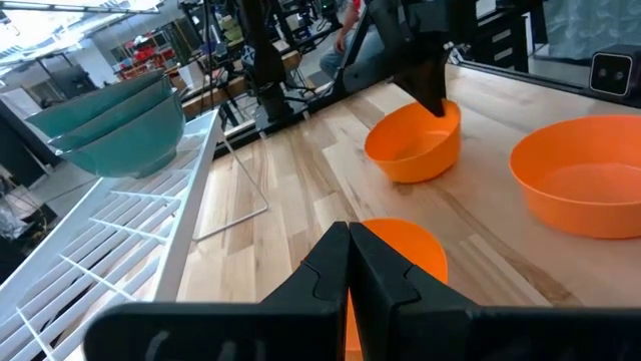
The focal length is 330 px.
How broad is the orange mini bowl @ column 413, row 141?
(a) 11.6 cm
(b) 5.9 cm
a
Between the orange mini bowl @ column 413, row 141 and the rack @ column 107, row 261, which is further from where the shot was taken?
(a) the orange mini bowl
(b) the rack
a
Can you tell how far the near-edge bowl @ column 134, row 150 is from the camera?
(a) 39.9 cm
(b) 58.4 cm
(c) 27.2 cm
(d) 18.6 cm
c
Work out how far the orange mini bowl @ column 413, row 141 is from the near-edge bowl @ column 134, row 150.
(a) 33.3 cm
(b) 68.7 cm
a
